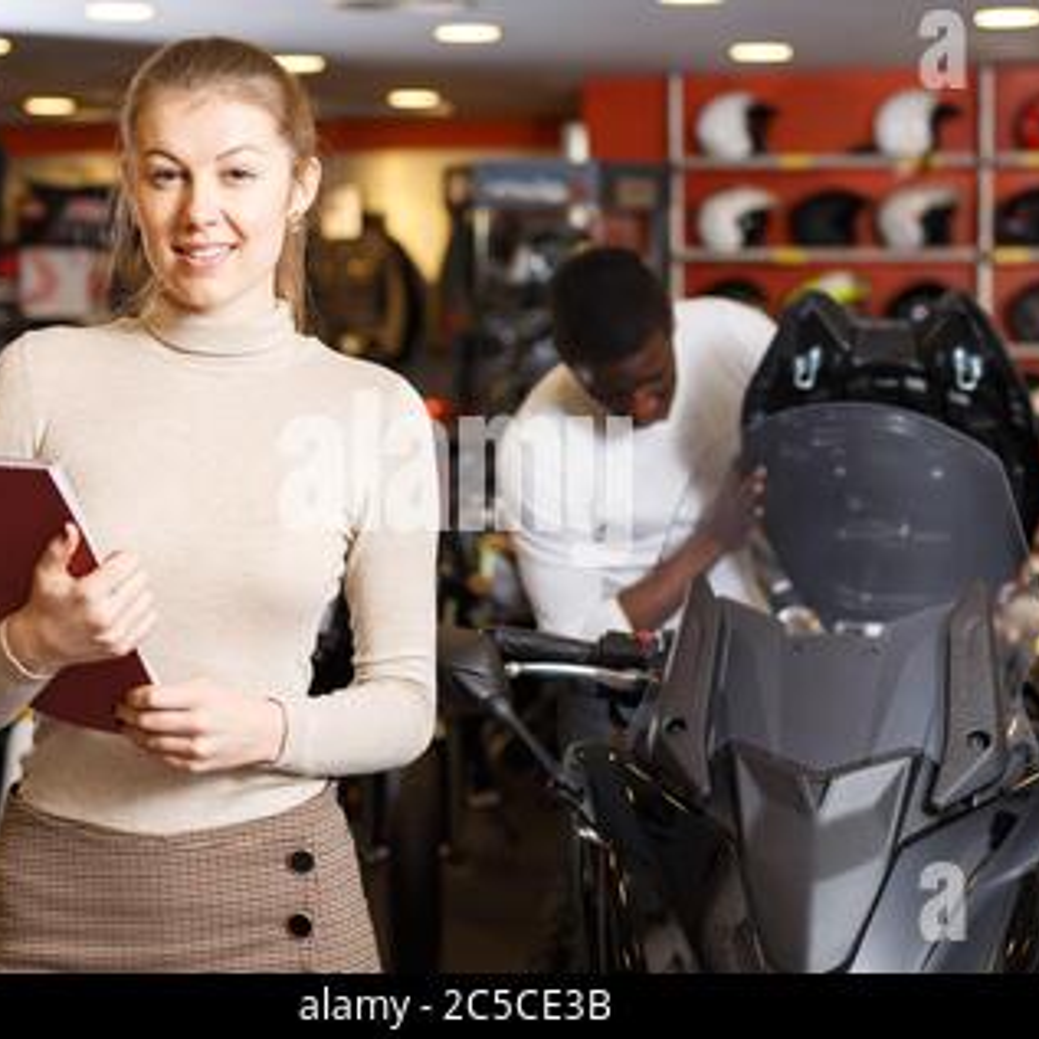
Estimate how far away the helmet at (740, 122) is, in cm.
765.6
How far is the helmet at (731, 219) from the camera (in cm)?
816.4
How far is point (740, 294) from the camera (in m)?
8.09
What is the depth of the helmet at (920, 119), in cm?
737.1
